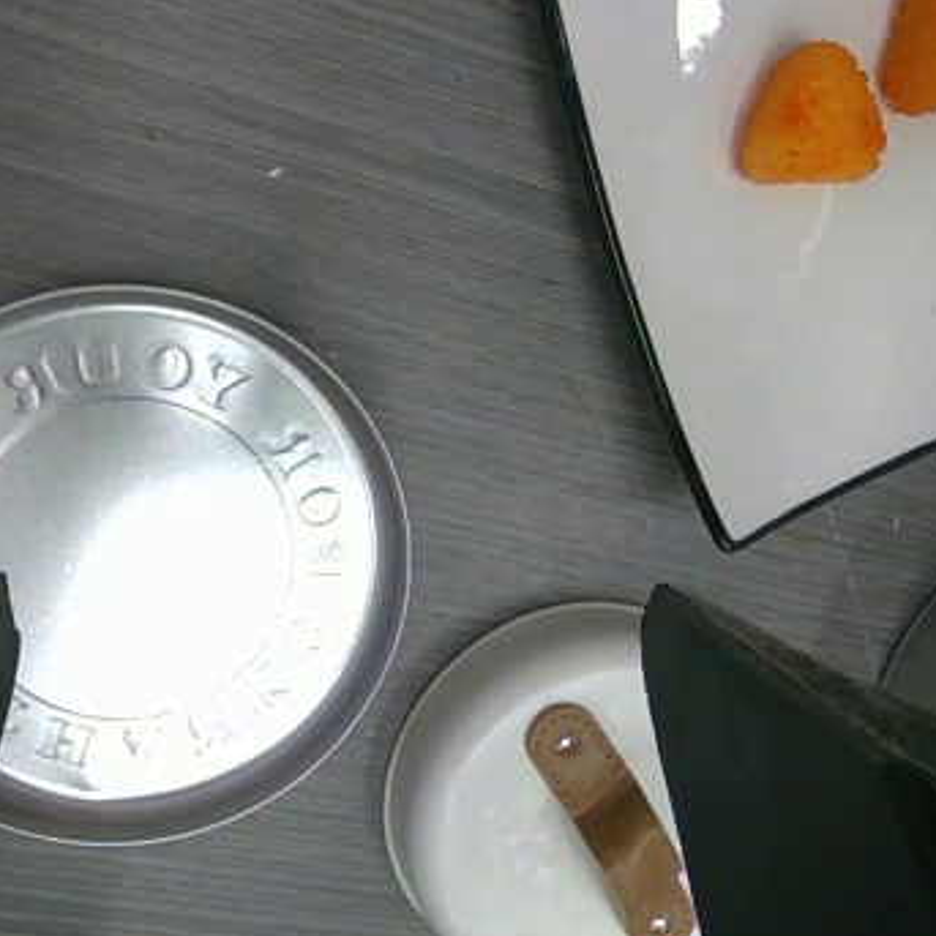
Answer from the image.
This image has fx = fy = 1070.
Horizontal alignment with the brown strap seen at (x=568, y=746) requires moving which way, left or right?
right
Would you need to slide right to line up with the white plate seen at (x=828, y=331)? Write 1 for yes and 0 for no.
1
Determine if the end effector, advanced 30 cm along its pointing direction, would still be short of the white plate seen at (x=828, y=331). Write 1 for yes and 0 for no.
0
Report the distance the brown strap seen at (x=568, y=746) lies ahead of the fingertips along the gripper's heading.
3.8 cm
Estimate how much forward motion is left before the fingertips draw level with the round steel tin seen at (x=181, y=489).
8.4 cm
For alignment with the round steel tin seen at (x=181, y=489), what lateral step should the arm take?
left by 3.7 cm
